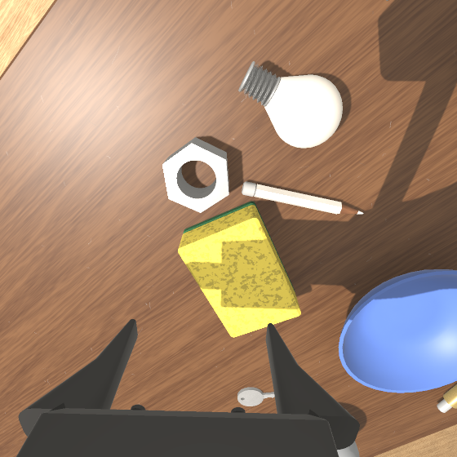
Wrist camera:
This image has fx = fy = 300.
Question: Find the left/right offset of the bowl at pixel [404, 334] relative to the tips of the gripper. Reply in plain English.
Answer: My estimate is 0.169m to the right.

Question: What's the left-right and up-down distance between where the gripper is pointing and the sponge at pixel [239, 270]? Reply in plain English.
Answer: Jog 0.022m to the right and 0.008m up.

Question: Nearest to the fingers out of the bulb at pixel [296, 105] and the key at pixel [252, 396]? Reply in plain English.
Answer: Closer one's the bulb.

Question: Follow the gripper's pointing line: does it get within 0.036m of the nut at pixel [189, 192]?
Answer: No

Question: How much left-right adjustment before the fingers are lined up with the pencil at pixel [296, 199]? Reply in plain English.
Answer: Something like 0.060m to the right.

Question: How far ahead of the fingertips, along the approach axis, is the pencil at pixel [296, 199]? Reply in plain English.
Answer: It's 0.067m.

Question: What direction, left or right, puts the gripper in line with the surface at [160, 391]? Reply in plain English.
Answer: It's left for the surface at [160, 391].

Question: The gripper should point straight at the surface at [55, 228]. How far must it move in each in-plane direction? Reply in plain English.
Answer: About 0.114m to the left and 0.024m up.

